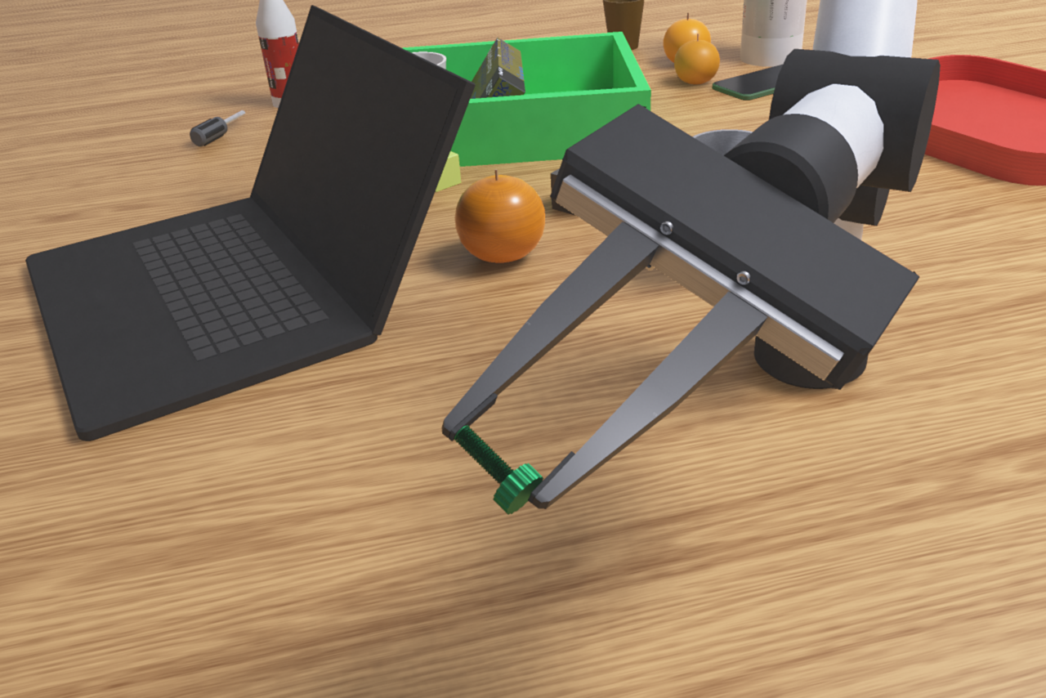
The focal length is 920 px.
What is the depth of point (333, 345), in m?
0.741
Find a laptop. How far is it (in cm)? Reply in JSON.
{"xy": [264, 250], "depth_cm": 89.3}
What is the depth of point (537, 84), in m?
1.277
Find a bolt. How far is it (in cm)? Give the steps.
Location: (508, 480)
Endpoints: (459, 430), (528, 499)
Size in pixels = √((528 - 459)² + (499 - 430)²) = 98 px
True size ≈ 2.8 cm
Depth = focal length · true size / size in pixels = 920 · 2.8 / 98 = 26.3 cm
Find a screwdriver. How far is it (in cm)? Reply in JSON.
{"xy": [212, 129], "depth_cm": 119.1}
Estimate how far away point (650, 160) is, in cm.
36.6
